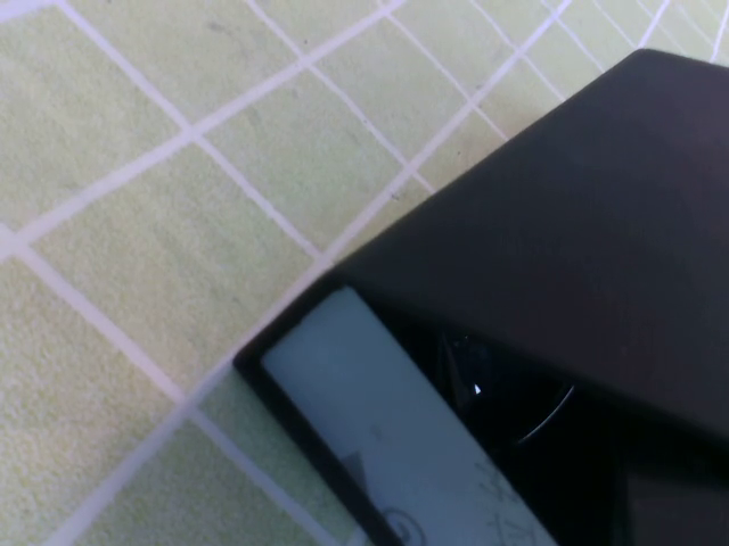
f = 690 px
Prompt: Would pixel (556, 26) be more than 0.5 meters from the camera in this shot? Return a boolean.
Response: False

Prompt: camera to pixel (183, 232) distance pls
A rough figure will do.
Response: Approximately 13 centimeters.

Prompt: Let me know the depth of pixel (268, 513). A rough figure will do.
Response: Approximately 12 centimeters.

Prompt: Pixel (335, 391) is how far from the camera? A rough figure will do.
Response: Approximately 12 centimeters.

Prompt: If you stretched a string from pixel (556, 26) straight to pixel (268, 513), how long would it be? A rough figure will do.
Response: Approximately 23 centimeters.

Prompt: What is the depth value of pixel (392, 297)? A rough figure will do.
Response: Approximately 11 centimeters.

